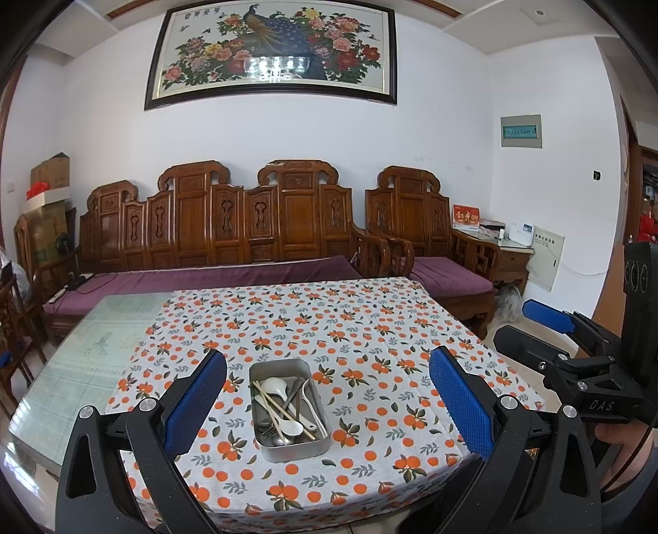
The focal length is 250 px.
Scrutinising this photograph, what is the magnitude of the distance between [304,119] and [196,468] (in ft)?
5.84

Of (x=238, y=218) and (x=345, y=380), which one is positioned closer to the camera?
(x=345, y=380)

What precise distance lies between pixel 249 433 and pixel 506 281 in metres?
1.85

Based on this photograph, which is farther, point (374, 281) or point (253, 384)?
point (374, 281)

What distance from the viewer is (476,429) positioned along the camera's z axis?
65mm

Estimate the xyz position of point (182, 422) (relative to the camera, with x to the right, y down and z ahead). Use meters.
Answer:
(-0.051, 0.050, 0.068)

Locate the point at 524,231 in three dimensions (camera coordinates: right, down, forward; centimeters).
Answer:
(153.0, -37.2, 151.1)

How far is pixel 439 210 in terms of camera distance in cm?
175.1

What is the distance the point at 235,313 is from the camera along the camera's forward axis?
764 mm

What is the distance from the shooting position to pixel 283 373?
0.51m

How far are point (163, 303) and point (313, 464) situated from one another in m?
0.77

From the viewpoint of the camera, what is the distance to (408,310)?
32.46 inches

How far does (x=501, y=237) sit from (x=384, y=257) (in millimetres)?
1295

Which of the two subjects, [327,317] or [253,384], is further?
[327,317]

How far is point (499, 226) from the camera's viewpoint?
5.742 ft

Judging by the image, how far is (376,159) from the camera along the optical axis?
161.4cm

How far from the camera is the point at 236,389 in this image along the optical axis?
1.561 ft
